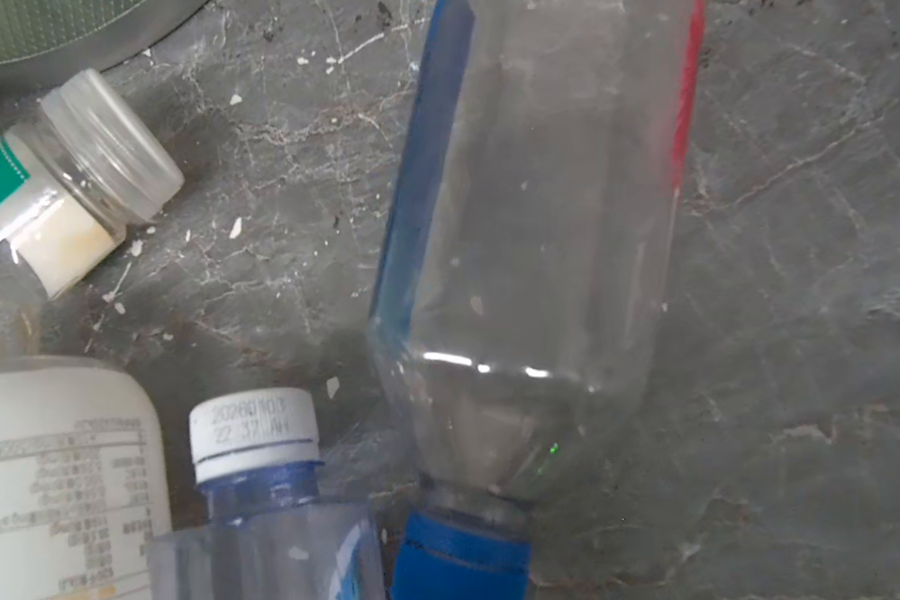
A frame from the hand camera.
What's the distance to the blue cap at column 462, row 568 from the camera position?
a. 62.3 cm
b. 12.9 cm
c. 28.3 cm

b.

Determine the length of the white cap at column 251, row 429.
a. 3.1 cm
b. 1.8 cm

a.

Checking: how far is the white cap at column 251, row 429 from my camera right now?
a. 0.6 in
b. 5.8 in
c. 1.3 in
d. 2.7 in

b.

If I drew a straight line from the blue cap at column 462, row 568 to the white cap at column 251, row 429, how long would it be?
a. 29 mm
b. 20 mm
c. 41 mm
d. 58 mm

d.

